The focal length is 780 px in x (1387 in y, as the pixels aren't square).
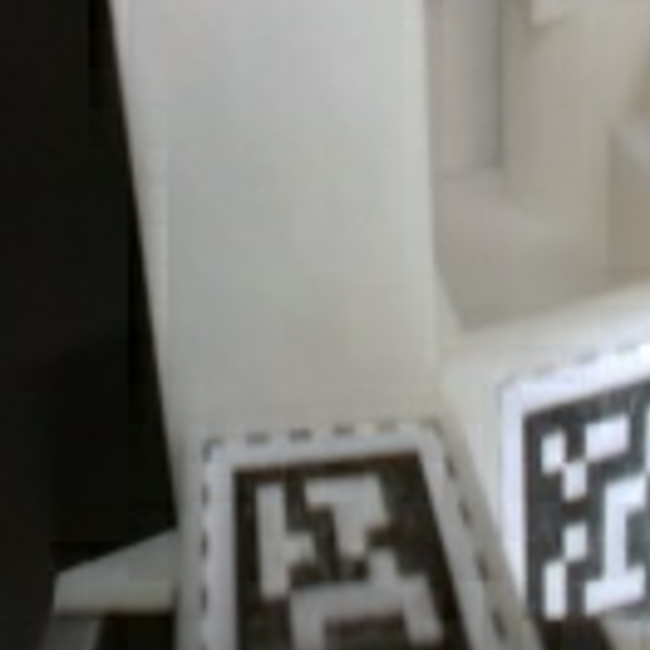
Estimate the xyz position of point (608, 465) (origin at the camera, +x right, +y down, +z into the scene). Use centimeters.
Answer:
(3.3, 0.9, 9.3)

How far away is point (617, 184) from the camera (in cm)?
11.5

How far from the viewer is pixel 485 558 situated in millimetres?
69

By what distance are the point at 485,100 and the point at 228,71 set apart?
0.358 ft

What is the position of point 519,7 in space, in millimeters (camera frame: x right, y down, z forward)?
(39, -36, 158)

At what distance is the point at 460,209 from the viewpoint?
0.547 ft

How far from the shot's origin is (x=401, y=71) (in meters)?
0.076

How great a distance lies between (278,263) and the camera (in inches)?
3.10

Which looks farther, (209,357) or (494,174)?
(494,174)

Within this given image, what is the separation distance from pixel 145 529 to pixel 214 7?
0.463 ft

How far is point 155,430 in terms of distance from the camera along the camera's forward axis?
194 millimetres

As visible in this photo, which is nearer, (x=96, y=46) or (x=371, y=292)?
(x=371, y=292)

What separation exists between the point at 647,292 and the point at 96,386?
5.32 inches

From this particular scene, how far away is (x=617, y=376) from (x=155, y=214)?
5.3 centimetres

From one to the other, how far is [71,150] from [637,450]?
0.128 metres

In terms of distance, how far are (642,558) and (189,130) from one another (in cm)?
6.2

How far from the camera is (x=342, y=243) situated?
0.079 metres

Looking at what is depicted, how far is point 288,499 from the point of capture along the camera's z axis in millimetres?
72

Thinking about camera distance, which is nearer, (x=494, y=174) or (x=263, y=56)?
(x=263, y=56)

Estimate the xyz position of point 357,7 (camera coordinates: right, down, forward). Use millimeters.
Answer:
(3, -17, 74)

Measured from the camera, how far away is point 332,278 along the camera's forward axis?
79mm
